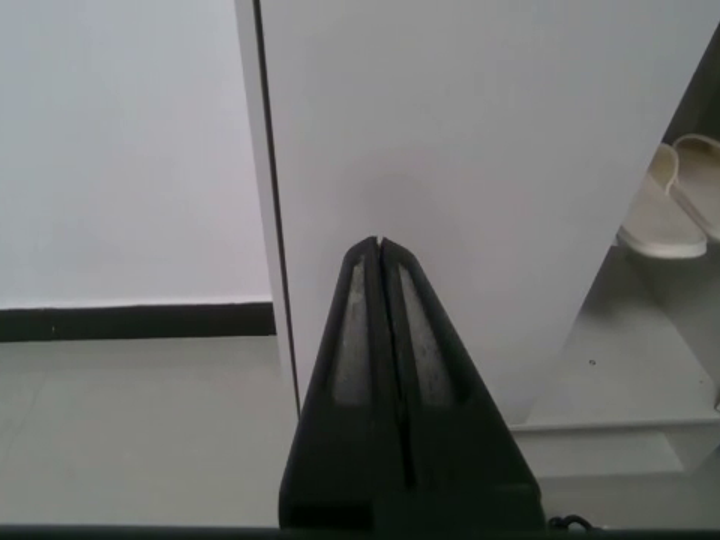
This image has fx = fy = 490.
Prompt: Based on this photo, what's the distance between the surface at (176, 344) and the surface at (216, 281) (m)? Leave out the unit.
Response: 0.14

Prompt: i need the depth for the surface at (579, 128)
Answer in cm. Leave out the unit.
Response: 30

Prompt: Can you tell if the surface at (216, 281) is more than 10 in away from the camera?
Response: yes

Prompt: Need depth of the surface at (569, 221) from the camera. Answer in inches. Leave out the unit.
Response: 14

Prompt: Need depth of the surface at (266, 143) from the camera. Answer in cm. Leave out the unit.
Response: 28

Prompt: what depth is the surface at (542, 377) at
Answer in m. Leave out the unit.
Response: 0.48

